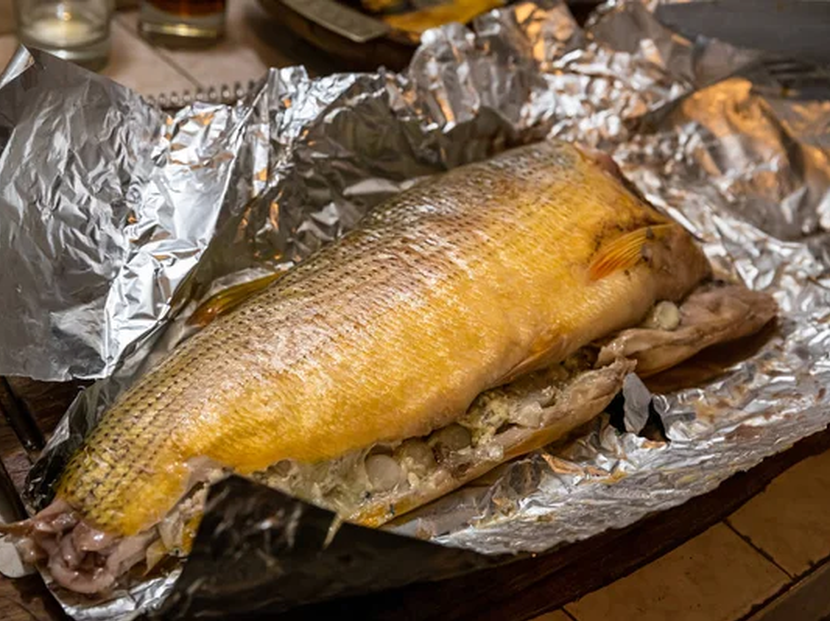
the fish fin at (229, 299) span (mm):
60
